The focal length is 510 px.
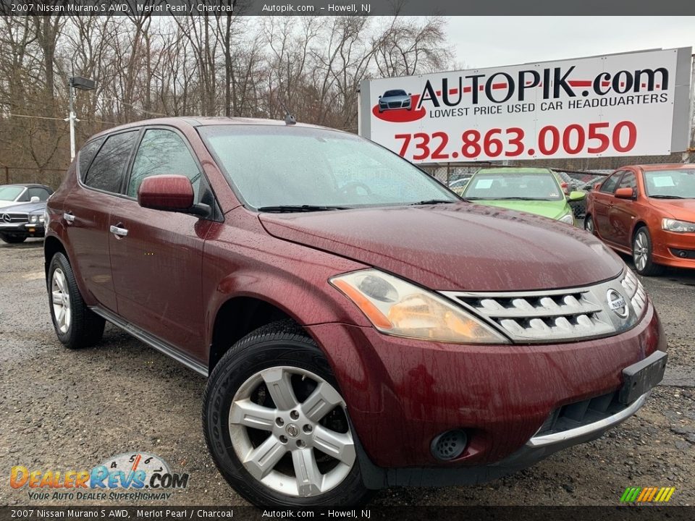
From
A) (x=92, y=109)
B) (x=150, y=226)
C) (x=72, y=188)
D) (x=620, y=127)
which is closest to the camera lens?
(x=150, y=226)

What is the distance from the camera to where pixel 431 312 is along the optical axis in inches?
61.0

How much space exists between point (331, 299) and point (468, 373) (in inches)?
18.6

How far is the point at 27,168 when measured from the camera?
879 inches

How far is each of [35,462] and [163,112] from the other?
88.5 ft

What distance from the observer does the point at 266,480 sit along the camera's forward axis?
1836 millimetres

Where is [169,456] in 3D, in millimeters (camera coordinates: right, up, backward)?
(-822, -902, -2336)

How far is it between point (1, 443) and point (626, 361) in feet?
9.11

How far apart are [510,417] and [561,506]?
0.79 metres

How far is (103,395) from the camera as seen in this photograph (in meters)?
2.99

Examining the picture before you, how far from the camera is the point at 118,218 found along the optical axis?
115 inches

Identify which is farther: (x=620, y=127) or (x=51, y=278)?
(x=620, y=127)

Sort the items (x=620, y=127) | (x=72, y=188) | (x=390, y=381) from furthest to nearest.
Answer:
1. (x=620, y=127)
2. (x=72, y=188)
3. (x=390, y=381)

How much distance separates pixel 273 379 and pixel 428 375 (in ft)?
1.90

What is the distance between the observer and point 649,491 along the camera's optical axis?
6.77 feet

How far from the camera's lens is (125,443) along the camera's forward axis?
2449 millimetres

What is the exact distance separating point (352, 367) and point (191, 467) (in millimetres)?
1165

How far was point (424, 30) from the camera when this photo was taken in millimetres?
30312

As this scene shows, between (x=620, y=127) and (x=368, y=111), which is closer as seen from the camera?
(x=620, y=127)

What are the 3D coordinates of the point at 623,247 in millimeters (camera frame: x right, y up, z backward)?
(3862, 187, -7090)

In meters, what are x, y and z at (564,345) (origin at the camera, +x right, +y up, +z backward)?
(0.66, -0.26, -1.55)

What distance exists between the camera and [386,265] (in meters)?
1.65

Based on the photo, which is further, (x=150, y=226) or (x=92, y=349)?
(x=92, y=349)
